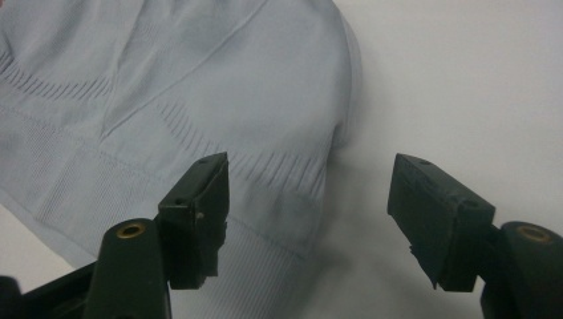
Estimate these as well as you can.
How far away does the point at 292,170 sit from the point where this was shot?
15.1 centimetres.
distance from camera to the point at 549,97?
15.7 centimetres.
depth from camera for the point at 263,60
18.6 centimetres.
